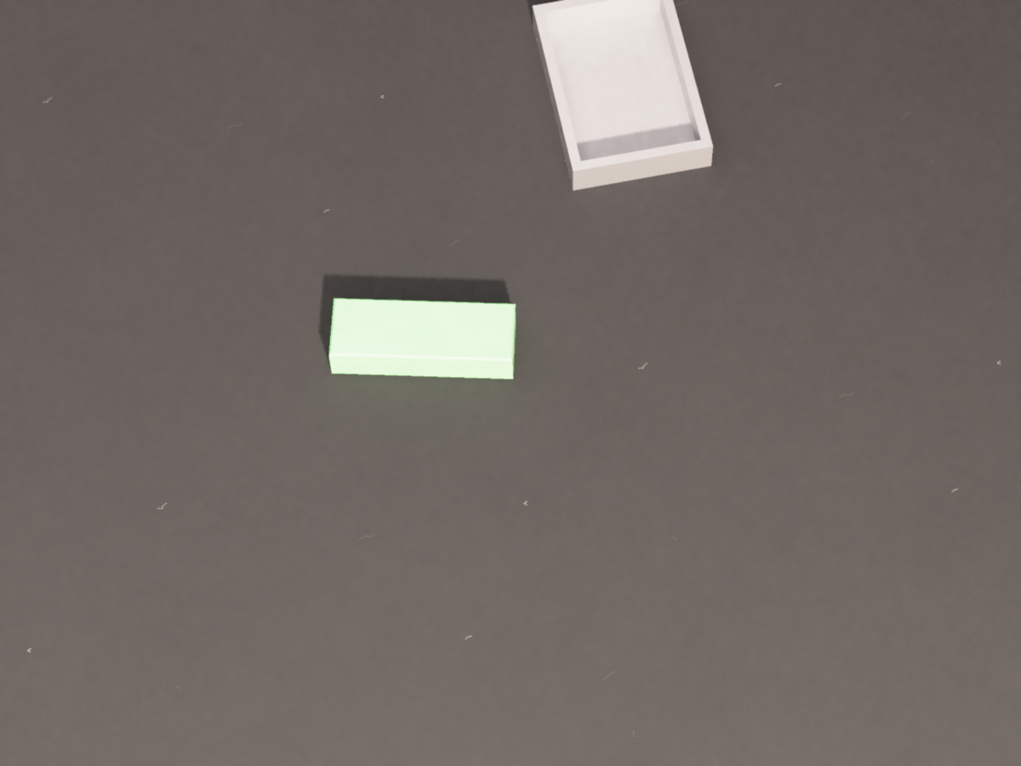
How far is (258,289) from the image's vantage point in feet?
3.92

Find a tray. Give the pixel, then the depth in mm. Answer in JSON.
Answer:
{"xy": [621, 89], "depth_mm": 1238}

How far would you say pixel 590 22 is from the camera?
49.45 inches

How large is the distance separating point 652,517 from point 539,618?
68 millimetres

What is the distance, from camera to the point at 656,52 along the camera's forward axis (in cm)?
124.8

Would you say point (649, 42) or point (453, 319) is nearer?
point (453, 319)

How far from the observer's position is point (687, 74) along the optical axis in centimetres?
122.5

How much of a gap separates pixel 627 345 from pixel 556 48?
160 mm

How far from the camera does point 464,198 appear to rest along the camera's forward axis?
1216mm

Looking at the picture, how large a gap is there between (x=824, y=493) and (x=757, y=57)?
227mm

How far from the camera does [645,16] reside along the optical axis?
4.124 feet

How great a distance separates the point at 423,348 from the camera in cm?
116.0

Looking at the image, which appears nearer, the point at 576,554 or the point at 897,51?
the point at 576,554

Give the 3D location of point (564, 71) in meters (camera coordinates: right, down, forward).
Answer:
(0.025, -0.146, 1.243)

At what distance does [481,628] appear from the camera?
3.673 ft

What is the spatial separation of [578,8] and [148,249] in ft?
0.76

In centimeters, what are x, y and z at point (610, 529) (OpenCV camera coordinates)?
(4.3, 6.3, 113.9)

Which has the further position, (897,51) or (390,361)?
(897,51)
